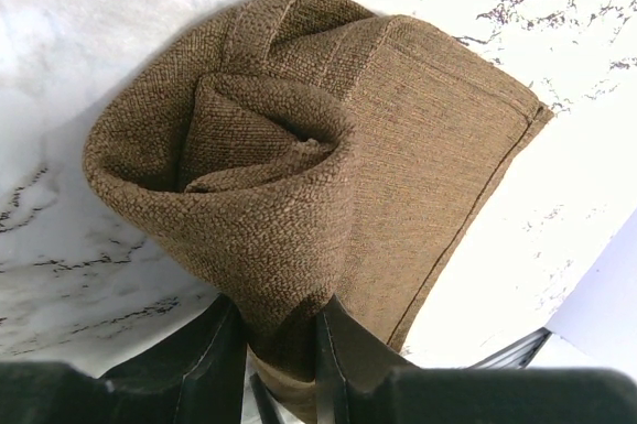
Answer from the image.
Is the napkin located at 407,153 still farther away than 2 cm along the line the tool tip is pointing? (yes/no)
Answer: yes
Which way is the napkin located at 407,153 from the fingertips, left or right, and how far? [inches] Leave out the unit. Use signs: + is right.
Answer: 1.9
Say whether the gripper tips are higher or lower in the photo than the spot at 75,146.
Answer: lower
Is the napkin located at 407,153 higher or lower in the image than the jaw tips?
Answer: higher
